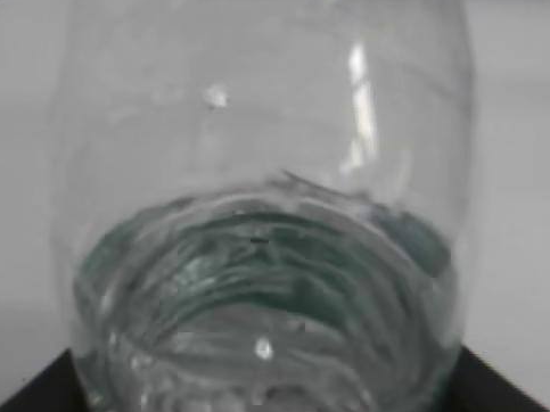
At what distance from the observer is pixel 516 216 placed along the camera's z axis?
0.227m

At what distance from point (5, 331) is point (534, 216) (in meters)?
0.198

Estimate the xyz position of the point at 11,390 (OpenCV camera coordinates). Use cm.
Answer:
(-7.8, 5.5, 16.6)

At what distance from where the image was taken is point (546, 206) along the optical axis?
232mm

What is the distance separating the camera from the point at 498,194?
9.45 inches

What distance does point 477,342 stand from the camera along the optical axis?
0.177m

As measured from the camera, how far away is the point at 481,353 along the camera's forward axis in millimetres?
174

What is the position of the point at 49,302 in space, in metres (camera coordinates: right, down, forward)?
(-0.079, 0.034, 0.195)

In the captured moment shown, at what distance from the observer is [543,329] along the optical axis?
18.0 centimetres

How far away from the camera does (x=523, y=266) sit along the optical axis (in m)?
0.203

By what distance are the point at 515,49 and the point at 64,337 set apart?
33.9 centimetres

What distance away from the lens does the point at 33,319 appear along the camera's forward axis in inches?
7.35

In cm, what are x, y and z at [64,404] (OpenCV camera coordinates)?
(-3.1, 2.9, 8.3)

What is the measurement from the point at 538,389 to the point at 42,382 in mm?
136

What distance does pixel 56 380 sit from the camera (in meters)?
0.089
